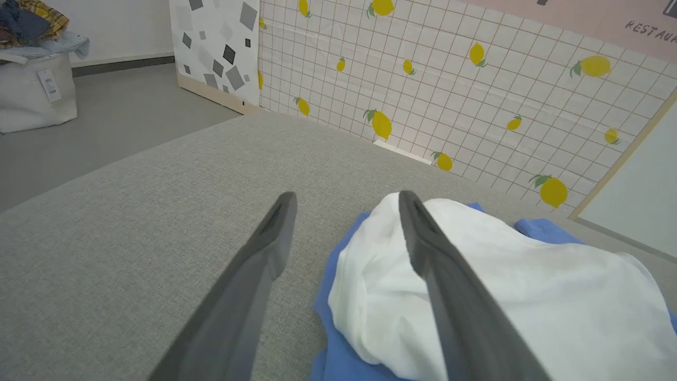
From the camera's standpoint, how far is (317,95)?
104.7 centimetres

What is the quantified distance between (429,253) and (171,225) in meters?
0.25

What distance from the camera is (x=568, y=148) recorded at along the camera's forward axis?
0.74 m

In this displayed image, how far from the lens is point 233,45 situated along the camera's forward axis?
1.11 metres

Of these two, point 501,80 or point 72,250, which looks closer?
point 72,250

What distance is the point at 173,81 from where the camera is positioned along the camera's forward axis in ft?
4.85

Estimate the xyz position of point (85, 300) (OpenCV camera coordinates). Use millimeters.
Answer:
(-185, 88, 180)

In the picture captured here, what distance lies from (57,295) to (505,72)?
3.203 ft

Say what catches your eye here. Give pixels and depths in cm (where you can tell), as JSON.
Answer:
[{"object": "floor", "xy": [132, 111], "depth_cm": 114.0}, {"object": "wall", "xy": [476, 79], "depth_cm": 77.7}, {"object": "white bag", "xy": [31, 89]}]

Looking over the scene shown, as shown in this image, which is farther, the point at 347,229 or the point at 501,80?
the point at 501,80

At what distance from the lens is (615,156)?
2.289 feet

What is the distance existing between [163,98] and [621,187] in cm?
198.4

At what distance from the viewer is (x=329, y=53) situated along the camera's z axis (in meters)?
0.94

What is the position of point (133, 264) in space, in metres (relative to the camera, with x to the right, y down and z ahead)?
(-0.166, 0.068, 0.205)

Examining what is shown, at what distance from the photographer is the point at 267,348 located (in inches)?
6.72

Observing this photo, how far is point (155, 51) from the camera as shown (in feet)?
5.21

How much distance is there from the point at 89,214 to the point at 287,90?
95.2 cm

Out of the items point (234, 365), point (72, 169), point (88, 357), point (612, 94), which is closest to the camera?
point (234, 365)
